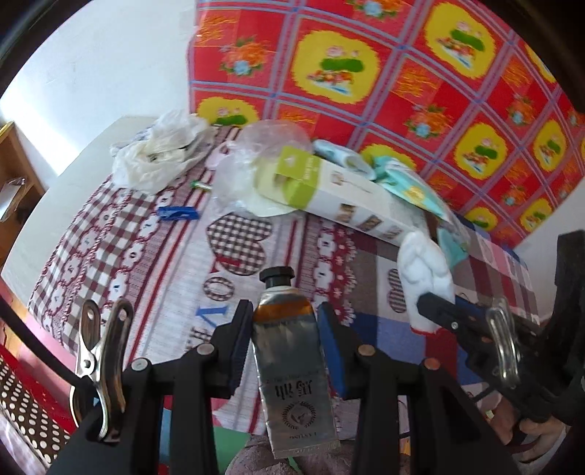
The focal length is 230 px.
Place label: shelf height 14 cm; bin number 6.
Query: In this picture, how far from the camera is the spot at <201, 185>, in m? Format: JSON
Result: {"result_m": 0.260}
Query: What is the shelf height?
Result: The shelf height is 14 cm.
Query: Checking: how far is the red flowered quilt at <402, 73> from my camera right now, in m? Format: JSON
Result: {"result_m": 0.210}
Query: From the camera's viewpoint, is the spot at <293, 362> closer in than the blue clip at <177, 213>? Format: JSON
Result: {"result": true}
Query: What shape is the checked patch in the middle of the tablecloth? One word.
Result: Round
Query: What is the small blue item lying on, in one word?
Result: Tablecloth
Query: Compute the depth of the spot at <110, 249> in camera coordinates. (in m) Format: JSON
Result: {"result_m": 0.195}
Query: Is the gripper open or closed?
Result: Open
